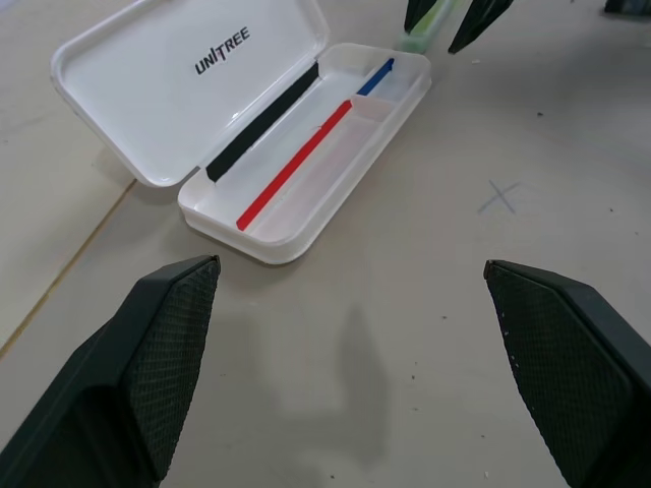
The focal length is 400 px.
Please give distance of the light-green marker at <424, 33> from the surface at <312, 89>. (in inches) Answer in JSON. -> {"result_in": 4.3}
